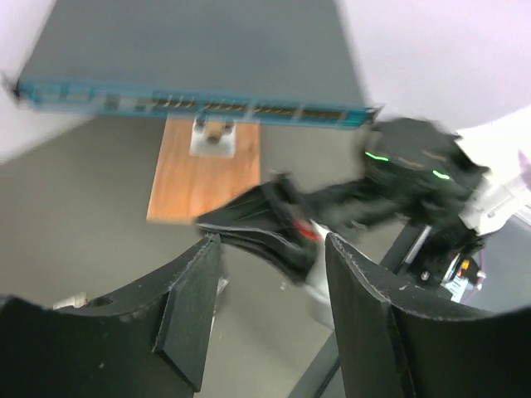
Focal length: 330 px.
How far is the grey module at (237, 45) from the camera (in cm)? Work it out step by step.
True span: about 43.2 cm
Edge pixels: (43, 30), (349, 54)
Span in the image = sqrt((349 - 43)^2 + (54 - 30)^2) = 307 px
Depth = focal length * true span / span in the image = 330 * 43.2 / 307 = 46.4 cm
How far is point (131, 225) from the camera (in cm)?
62.0
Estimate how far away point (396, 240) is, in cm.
71.7
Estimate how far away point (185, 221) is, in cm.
63.9
